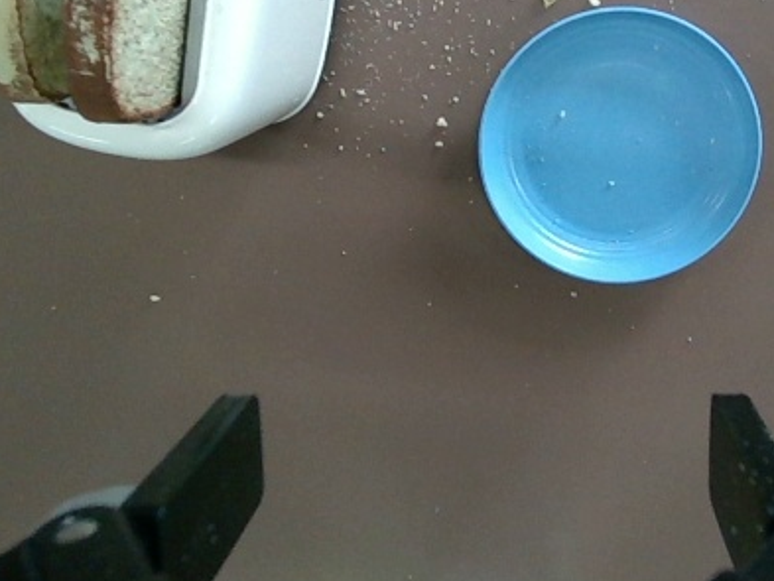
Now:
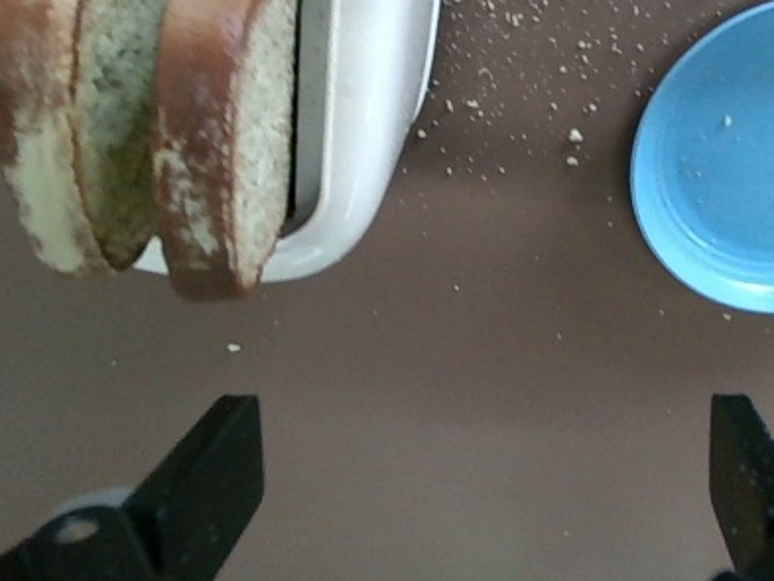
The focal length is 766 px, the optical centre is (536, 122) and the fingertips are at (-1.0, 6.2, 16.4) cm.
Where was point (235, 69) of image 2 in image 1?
out of view
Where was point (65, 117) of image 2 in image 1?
out of view
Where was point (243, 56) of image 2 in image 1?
out of view
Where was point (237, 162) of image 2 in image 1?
[119, 8]
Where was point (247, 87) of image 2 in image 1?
out of view
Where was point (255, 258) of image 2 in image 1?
[132, 97]
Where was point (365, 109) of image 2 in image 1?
[235, 25]
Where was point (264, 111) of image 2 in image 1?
[152, 0]
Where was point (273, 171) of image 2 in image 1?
[159, 53]
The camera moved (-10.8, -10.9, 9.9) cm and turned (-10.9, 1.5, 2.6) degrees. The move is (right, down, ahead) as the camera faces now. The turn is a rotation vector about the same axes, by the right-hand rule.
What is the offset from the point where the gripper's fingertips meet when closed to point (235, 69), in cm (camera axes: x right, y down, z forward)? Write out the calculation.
Same point in image 1: out of view, so can't triangulate
Depth by eye ≈ 18.5 cm
Right of the camera = (x − centre x) × depth ÷ focal length = (235 − 536) × 18.5 ÷ 766 = -7.3 cm
Down from the camera = (y − centre y) × depth ÷ focal length = (69 − 122) × 18.5 ÷ 766 = -1.3 cm
Offset = (right, down, depth) − fingertips = (-7.3, -1.3, 18.5) − (-1.0, 6.2, 16.4) = (-6.3, -7.5, 2.1) cm
If I closed now, would that point be between the fingertips? no
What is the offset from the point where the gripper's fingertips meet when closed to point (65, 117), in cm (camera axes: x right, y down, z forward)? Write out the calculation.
Same point in image 1: out of view, so can't triangulate
Depth by eye ≈ 18.5 cm
Right of the camera = (x − centre x) × depth ÷ focal length = (65 − 536) × 18.5 ÷ 766 = -11.4 cm
Down from the camera = (y − centre y) × depth ÷ focal length = (117 − 122) × 18.5 ÷ 766 = -0.1 cm
Offset = (right, down, depth) − fingertips = (-11.4, -0.1, 18.5) − (-1.0, 6.2, 16.4) = (-10.4, -6.3, 2.1) cm
If I closed now, would that point be between the fingertips? no
